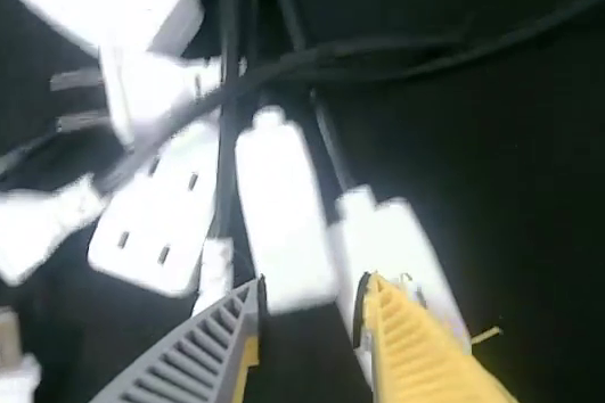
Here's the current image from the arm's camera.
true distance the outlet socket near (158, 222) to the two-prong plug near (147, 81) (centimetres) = 4.1
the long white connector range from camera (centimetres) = 15.0
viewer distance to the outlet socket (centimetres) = 15.5
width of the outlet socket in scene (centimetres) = 3.0
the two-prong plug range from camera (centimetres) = 15.2
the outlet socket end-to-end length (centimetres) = 4.7
